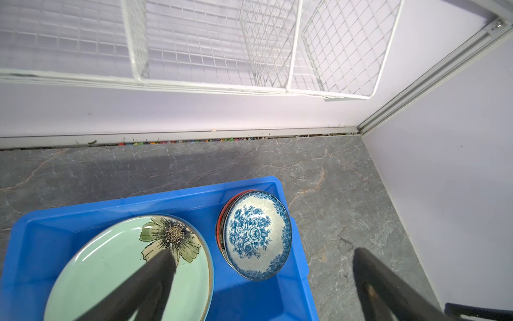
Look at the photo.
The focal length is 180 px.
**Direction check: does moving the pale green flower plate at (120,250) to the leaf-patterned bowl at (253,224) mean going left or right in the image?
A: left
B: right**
B: right

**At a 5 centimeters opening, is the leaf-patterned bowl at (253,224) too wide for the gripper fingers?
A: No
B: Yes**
B: Yes

